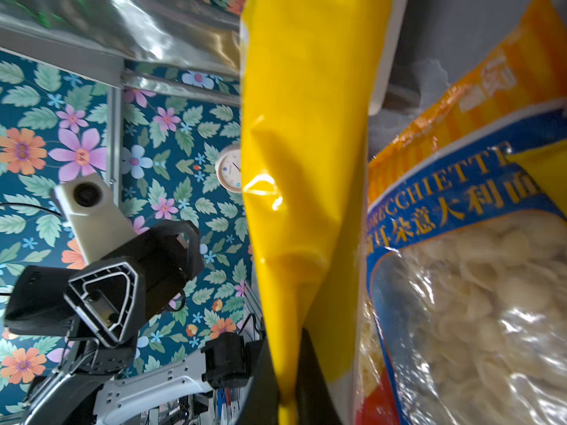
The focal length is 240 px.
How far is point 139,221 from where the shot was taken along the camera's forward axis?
0.705m

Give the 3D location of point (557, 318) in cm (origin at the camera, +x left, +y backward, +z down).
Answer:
(-13.1, -11.3, 4.8)

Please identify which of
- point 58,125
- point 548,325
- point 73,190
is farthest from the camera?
point 58,125

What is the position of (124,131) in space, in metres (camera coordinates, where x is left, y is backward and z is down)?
(0.444, -0.666, -0.214)

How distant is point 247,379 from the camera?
0.476 meters

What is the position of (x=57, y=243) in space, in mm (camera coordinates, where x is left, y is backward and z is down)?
(597, -637, 77)

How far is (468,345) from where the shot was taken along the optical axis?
0.145 metres

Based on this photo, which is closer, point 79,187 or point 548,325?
point 548,325

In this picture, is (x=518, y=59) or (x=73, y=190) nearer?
(x=518, y=59)

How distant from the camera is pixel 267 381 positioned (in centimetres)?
7.1

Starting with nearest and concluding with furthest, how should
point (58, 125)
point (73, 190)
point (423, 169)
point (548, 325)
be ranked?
point (548, 325)
point (423, 169)
point (73, 190)
point (58, 125)

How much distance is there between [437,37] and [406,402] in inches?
11.13

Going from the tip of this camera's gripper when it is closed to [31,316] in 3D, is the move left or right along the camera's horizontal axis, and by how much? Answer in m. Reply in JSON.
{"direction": "left", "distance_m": 0.248}

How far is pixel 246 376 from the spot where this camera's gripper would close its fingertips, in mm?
464

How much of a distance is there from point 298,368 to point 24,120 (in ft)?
2.811

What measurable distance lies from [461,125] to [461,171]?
0.028m

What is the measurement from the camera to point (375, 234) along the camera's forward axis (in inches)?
7.86

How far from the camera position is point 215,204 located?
2.562 ft

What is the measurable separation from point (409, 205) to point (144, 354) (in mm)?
877

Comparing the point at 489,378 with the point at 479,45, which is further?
the point at 479,45

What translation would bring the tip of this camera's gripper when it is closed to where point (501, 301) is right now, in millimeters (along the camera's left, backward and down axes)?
(-120, -36, -1)

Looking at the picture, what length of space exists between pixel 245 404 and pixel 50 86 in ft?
2.797

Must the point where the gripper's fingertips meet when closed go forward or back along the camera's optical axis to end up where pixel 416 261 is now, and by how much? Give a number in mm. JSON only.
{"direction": "forward", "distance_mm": 76}

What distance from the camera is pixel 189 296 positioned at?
0.780 m

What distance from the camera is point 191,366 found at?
1.516 ft

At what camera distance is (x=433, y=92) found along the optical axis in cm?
21.0

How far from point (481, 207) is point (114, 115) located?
2.568 ft
